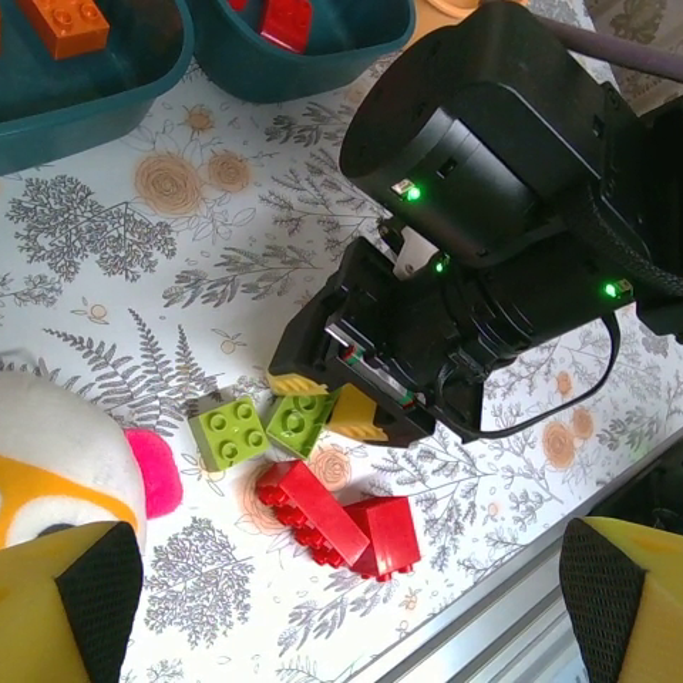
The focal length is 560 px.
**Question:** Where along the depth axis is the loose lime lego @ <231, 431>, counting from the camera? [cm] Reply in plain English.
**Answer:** The distance from the camera to the loose lime lego @ <231, 431> is 30 centimetres.

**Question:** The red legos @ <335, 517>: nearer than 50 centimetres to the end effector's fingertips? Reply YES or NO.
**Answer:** YES

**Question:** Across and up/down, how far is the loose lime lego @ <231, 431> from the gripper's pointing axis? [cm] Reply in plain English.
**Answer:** The sideways and vertical offset from the gripper's axis to the loose lime lego @ <231, 431> is 6 centimetres left and 10 centimetres down.

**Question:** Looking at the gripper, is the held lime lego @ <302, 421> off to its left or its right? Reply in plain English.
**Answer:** For alignment with the held lime lego @ <302, 421>, the direction of travel is left.

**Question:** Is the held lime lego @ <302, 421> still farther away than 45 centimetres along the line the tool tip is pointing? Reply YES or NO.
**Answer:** NO

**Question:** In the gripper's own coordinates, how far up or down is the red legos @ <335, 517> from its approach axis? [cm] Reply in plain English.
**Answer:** The up/down offset of the red legos @ <335, 517> from the tool axis, in gripper coordinates, is 15 centimetres down.

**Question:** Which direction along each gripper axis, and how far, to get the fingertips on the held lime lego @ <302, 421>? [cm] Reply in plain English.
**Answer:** The fingertips will meet the held lime lego @ <302, 421> after a gripper-frame move of 2 centimetres left, 11 centimetres down and 21 centimetres forward.

